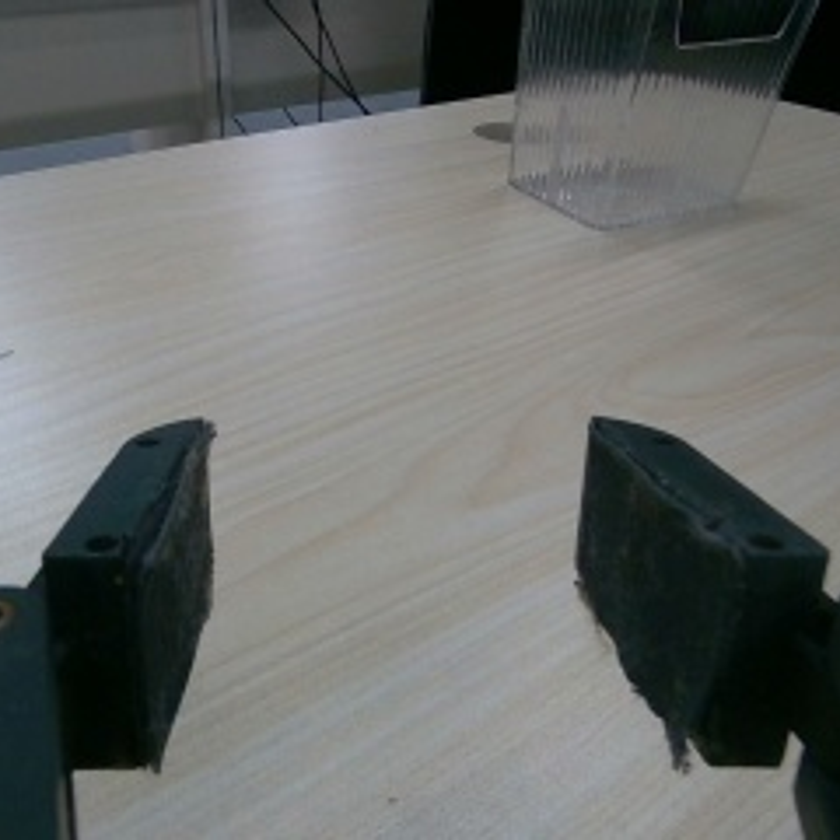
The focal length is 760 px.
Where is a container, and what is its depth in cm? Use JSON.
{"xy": [649, 75], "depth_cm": 32.8}
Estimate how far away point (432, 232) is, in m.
0.37
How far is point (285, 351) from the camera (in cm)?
27.9
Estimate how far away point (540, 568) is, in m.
0.20
